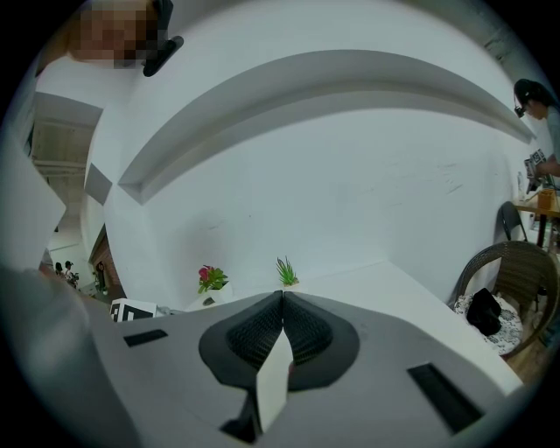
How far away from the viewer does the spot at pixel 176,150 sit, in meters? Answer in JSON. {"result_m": 0.508}
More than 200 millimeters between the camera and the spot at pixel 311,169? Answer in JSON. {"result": true}
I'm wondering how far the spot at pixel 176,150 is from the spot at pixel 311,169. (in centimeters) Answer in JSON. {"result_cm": 66.4}
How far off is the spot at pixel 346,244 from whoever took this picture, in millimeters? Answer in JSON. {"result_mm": 437}
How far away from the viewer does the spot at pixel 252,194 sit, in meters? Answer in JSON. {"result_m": 0.475}
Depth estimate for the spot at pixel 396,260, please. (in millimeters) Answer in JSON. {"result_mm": 408}
